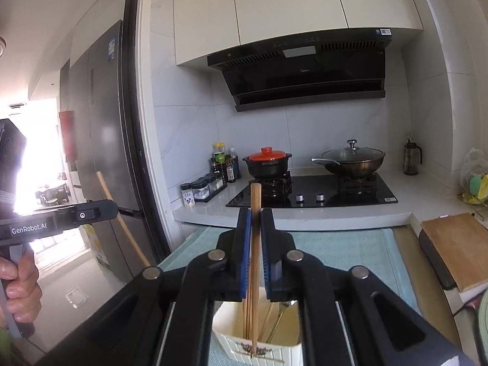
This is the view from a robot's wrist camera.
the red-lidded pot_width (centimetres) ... 22.3
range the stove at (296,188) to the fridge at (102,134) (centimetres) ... 112.3
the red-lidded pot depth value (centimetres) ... 99.0
